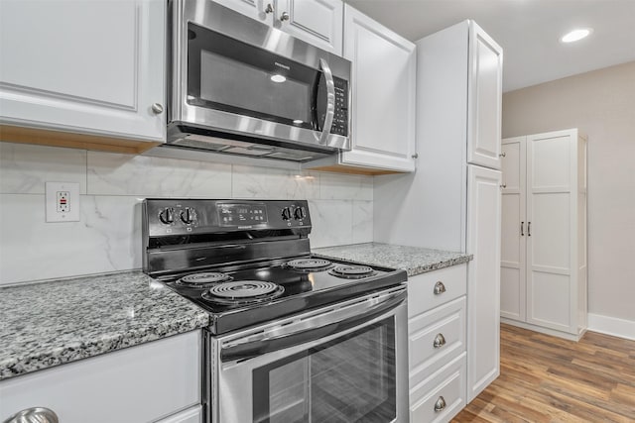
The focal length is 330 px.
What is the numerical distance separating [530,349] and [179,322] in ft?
9.75

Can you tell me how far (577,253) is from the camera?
293cm

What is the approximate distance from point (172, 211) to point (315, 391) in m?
0.82

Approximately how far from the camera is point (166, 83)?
1.08m

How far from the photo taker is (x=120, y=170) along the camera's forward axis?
1263mm

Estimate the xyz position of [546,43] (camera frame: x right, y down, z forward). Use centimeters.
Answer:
(179, -132, 262)

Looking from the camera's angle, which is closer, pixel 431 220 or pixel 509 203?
pixel 431 220

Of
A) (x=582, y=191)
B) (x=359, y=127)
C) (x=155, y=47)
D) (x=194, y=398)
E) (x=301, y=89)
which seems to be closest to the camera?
(x=194, y=398)

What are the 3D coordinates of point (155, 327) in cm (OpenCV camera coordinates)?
(-35, 25, 72)

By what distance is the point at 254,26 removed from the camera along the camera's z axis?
48.1 inches

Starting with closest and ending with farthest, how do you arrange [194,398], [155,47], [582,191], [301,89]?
[194,398] < [155,47] < [301,89] < [582,191]

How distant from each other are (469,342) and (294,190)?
1268mm

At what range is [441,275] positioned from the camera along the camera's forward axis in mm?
1606

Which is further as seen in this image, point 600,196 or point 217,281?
point 600,196

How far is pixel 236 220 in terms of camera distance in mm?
1444

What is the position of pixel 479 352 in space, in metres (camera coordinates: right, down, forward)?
(0.93, 0.81, 1.92)

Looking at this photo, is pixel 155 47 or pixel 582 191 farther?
pixel 582 191

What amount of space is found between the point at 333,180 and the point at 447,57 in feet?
3.06

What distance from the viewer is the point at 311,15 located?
1437 millimetres

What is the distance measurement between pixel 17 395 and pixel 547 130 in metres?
4.27

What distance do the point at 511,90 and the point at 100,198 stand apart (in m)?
4.10

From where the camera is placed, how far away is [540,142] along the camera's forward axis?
3098 mm

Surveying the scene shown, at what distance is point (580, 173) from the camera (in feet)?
9.89
